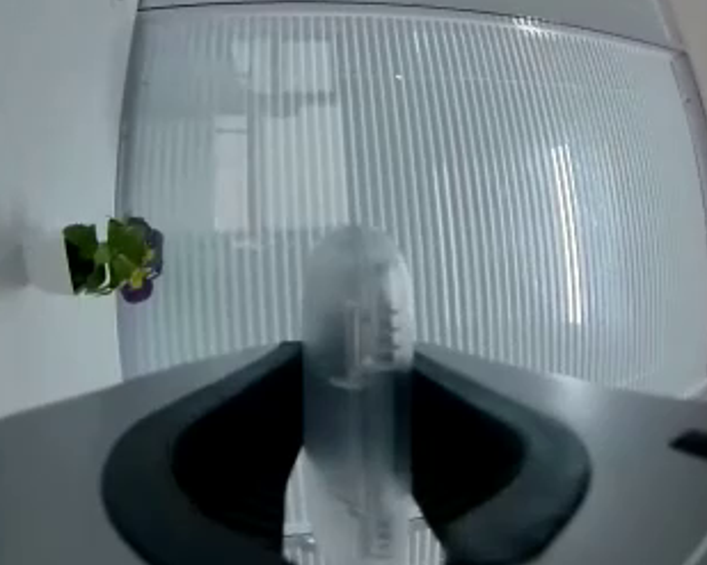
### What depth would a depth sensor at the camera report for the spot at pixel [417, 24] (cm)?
I'd estimate 53.4cm.

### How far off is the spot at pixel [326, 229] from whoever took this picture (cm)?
Estimated at 56.3cm.

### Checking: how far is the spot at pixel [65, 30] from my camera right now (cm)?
Depth: 30.9cm.

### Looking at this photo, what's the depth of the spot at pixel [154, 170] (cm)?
It's roughly 50.3cm from the lens.

